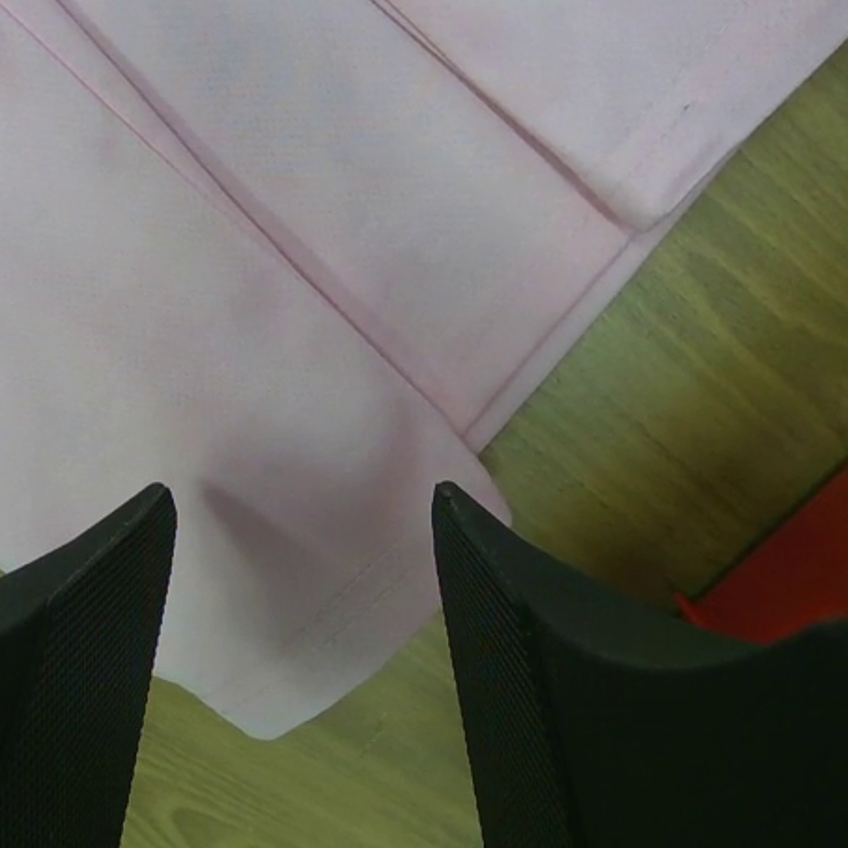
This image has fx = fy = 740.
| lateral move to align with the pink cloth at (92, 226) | 2 in left |
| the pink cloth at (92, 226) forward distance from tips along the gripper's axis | 2 in |
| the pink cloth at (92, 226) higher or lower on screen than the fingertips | higher |
